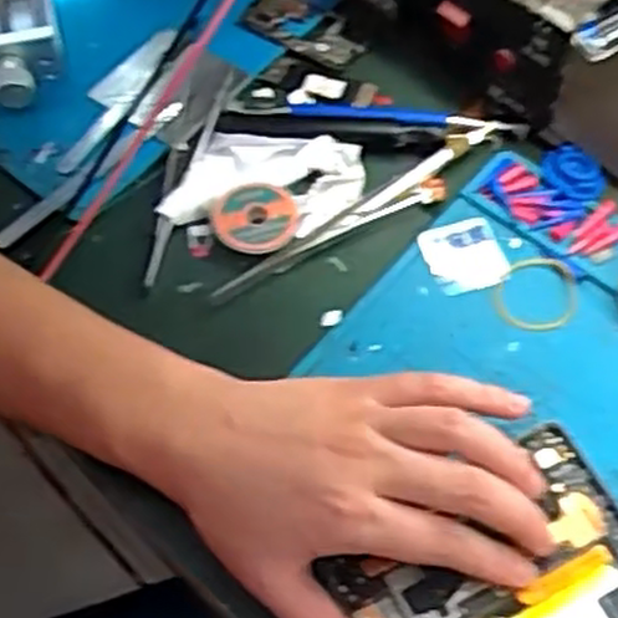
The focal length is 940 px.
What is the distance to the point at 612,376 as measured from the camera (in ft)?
1.462

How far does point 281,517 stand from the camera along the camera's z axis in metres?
0.376

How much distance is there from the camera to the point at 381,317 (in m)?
0.466

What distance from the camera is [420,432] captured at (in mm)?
377

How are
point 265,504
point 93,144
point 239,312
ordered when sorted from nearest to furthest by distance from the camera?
1. point 265,504
2. point 239,312
3. point 93,144

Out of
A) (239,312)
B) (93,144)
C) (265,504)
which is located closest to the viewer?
(265,504)

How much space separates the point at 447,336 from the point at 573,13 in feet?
0.555

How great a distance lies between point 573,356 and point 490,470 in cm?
10.3

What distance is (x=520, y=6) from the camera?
462 mm

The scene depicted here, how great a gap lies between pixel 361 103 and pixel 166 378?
0.711ft

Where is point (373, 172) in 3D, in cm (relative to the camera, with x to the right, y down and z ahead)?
(3.6, -7.5, 51.6)

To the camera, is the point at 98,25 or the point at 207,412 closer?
the point at 207,412

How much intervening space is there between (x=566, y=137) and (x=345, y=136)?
0.122 meters

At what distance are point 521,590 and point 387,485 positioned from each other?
79mm

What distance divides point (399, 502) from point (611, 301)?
0.541 ft

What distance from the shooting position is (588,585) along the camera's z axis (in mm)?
391

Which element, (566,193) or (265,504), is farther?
(566,193)

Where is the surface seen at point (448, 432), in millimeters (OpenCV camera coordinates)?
(56, 49, 374)

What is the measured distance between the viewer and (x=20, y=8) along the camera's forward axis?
0.574m

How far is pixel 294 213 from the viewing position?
0.492 m

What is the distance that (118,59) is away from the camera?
55.1 cm

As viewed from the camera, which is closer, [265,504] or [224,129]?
[265,504]

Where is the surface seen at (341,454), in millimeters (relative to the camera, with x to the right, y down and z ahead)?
(13, 59, 379)
